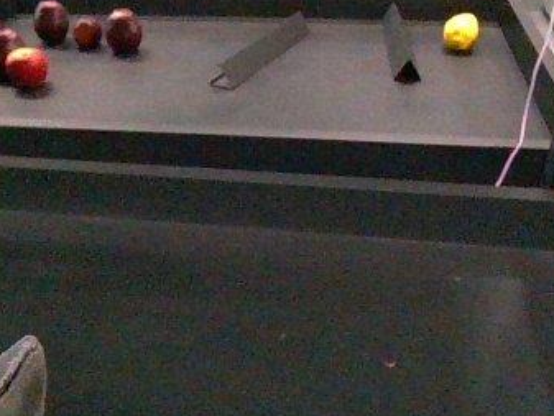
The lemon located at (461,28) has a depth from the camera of 1310 millimeters.
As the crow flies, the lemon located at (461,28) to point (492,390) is 890 millimeters.
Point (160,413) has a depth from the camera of 585 millimeters.
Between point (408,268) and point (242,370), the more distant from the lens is point (408,268).
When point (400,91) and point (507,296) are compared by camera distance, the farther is point (400,91).
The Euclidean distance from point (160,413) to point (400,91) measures 773 millimeters.
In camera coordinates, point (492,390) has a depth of 609 millimeters.
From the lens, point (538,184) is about 858 millimeters away.
